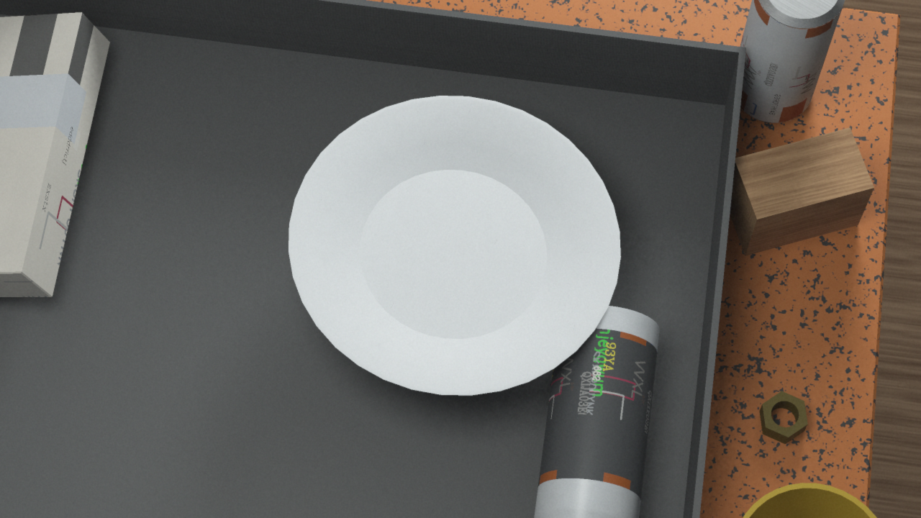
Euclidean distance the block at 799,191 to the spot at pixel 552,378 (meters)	0.2
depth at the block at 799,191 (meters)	1.3
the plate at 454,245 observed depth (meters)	1.3
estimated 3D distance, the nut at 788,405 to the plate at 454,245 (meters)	0.2
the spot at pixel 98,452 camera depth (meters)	1.3
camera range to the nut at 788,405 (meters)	1.3
